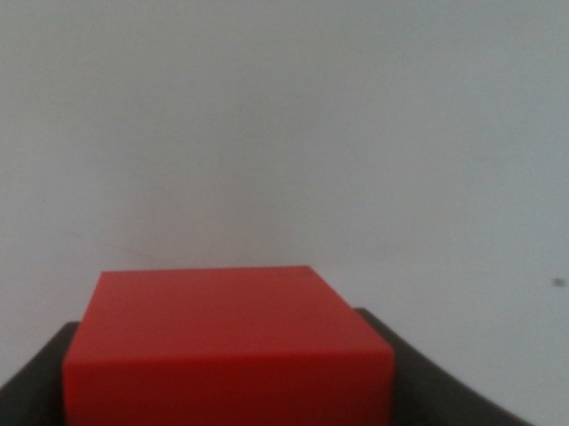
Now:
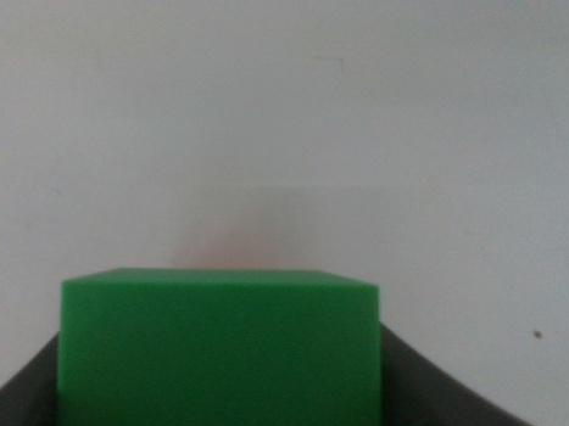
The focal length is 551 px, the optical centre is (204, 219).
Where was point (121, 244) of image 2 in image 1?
[8, 229]
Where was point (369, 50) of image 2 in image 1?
out of view
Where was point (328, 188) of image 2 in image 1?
[299, 124]
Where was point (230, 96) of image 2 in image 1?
out of view
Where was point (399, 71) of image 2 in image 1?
out of view
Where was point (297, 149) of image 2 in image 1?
[255, 68]
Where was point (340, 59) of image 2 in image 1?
out of view
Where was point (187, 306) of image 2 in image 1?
moved
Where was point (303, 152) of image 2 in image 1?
[264, 73]
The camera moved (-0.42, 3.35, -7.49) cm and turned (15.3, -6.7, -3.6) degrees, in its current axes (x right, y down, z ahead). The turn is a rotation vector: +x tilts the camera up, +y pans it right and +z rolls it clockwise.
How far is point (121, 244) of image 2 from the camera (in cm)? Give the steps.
Same point in image 1: (8, 229)
Lens distortion: small
Corrected for the turn = (8, 229) rotated by (-15.3, 6.7, 3.6) degrees = (67, 367)
Parallax in y = 367 - 244 = 123 px
Pixels from centre = 367 - 219 = 148 px
Depth = (focal length * move down - pixels from centre * move ahead) / parallax = (551 * 3.35 - 148 * (-7.49)) / 123 = (1845.85 - (-1108.52)) / 123 = 2954.37 / 123 = 24.0 cm
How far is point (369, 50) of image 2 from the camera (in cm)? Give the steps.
Same point in image 1: out of view, so can't triangulate
Depth by eye ~ 26.5 cm
